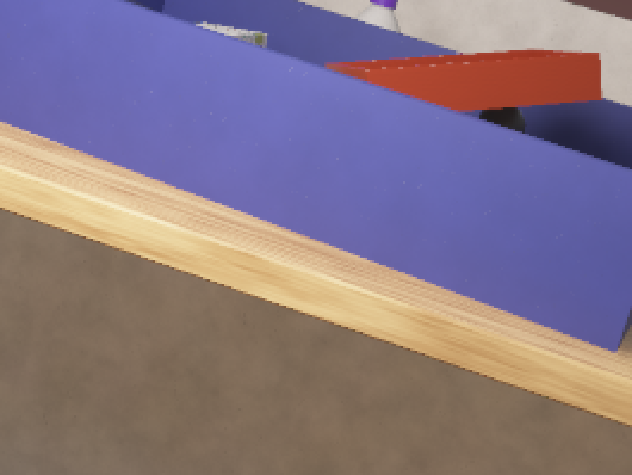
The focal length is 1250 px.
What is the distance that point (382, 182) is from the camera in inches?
34.90

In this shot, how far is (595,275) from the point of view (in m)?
0.843

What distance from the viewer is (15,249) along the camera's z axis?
1.863 metres

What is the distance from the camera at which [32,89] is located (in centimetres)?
97.8

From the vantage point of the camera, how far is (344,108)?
34.94 inches

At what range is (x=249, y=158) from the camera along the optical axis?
921mm

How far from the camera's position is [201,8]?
1338 millimetres

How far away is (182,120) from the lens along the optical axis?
0.935 m

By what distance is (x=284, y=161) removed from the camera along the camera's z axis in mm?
911
